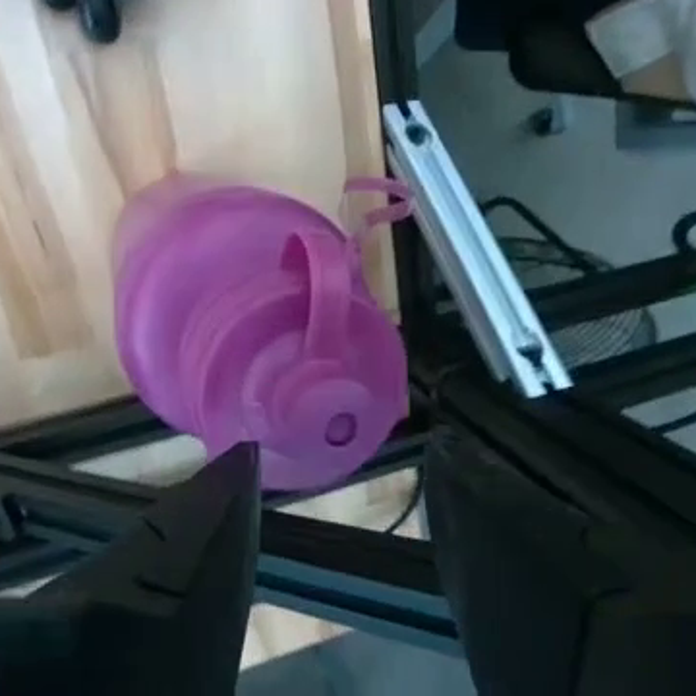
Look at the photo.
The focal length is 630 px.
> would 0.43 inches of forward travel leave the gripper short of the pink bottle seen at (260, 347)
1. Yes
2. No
1.
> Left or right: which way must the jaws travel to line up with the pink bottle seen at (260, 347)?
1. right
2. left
2.
